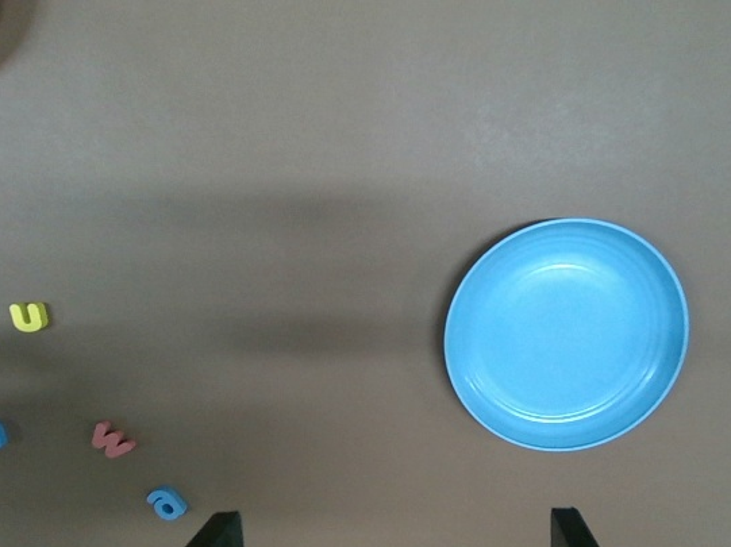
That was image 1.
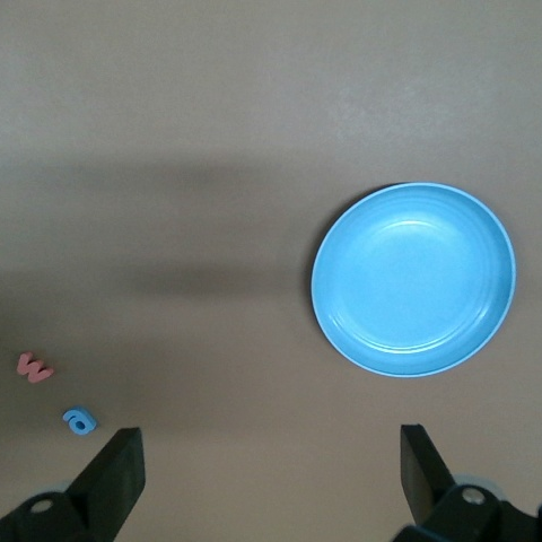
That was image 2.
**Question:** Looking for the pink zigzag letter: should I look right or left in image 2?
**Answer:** Left.

